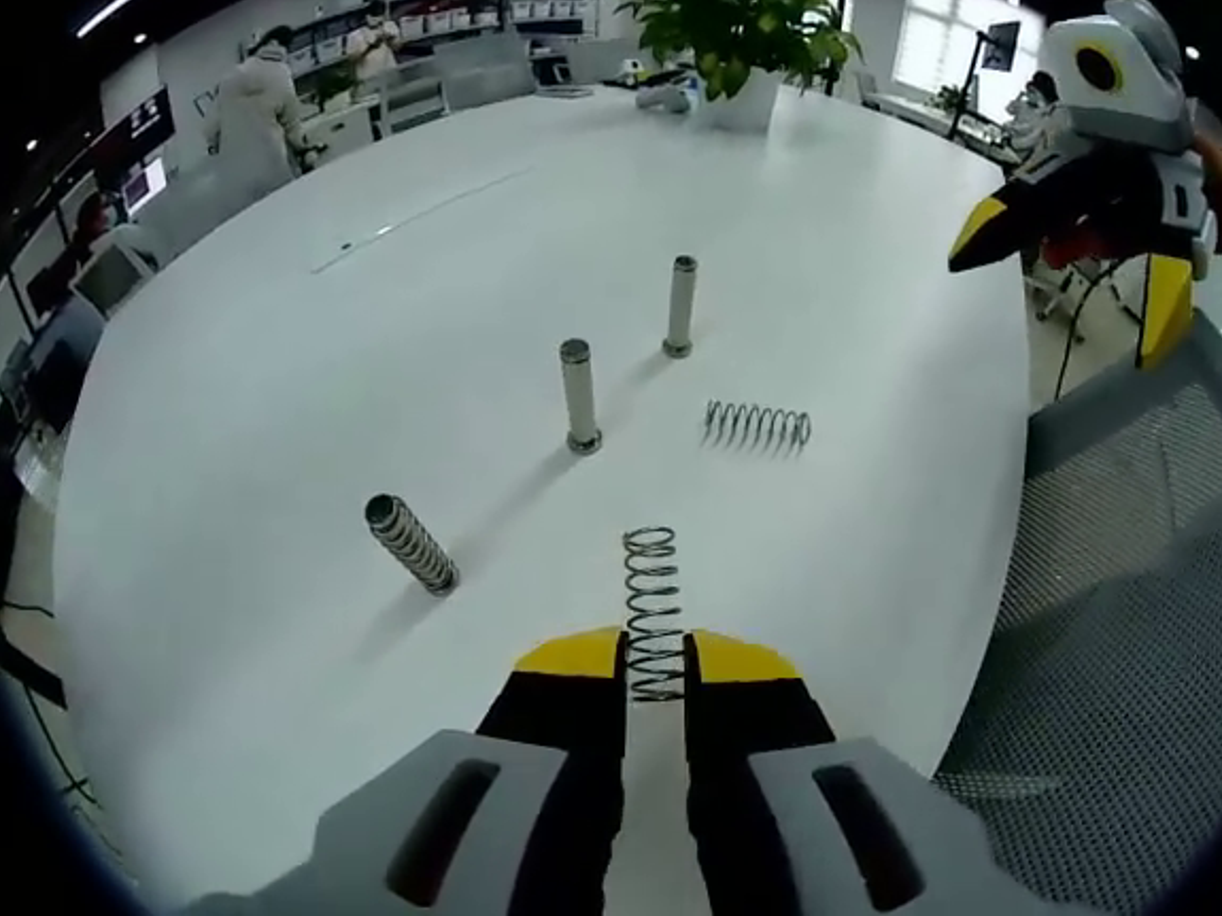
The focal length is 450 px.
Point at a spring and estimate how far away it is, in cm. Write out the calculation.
Pixel: (768, 426)
Edge pixels: (705, 419), (811, 430)
Size in pixels = sqrt((811 - 705)^2 + (430 - 419)^2) = 107 px
Physical size ≈ 5.5 cm
Depth = focal length * physical size / size in pixels = 450 * 5.5 / 107 = 23.1 cm
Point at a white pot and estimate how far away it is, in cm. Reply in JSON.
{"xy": [744, 113], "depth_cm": 63.6}
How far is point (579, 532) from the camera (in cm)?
18.2
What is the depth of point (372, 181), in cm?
49.2
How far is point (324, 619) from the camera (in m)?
0.14
